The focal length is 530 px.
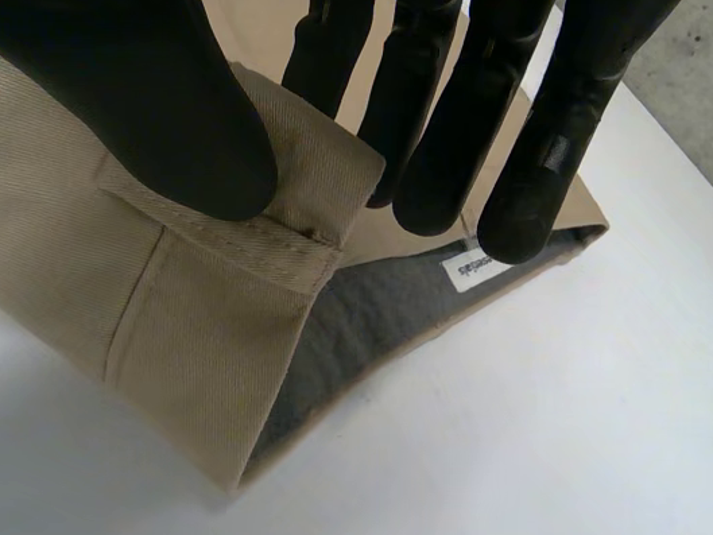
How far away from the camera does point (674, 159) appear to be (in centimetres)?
54.3

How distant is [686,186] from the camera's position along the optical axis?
0.531m

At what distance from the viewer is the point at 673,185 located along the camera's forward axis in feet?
1.702

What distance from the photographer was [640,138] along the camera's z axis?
535 mm

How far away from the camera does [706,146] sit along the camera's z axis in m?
0.562

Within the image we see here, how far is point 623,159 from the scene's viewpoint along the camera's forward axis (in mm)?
500

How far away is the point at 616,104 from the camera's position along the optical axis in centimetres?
54.5

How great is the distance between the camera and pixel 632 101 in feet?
1.848
